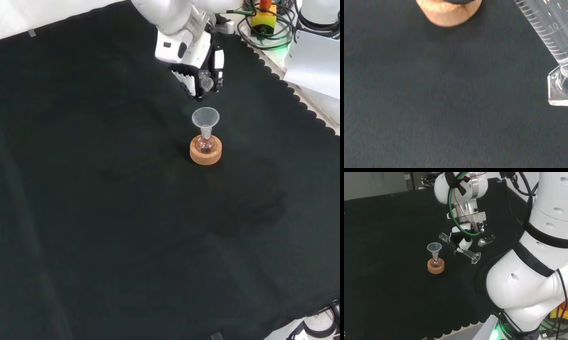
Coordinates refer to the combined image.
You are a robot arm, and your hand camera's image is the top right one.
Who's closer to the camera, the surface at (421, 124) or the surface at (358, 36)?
the surface at (421, 124)
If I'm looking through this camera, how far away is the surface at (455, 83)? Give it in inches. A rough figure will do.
10 inches
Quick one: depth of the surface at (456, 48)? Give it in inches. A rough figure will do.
10 inches
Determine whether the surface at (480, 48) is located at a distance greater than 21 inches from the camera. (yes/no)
no
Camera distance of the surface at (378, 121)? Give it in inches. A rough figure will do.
10 inches
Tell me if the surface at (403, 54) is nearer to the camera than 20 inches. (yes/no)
yes
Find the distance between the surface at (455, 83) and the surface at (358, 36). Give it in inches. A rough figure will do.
6 inches
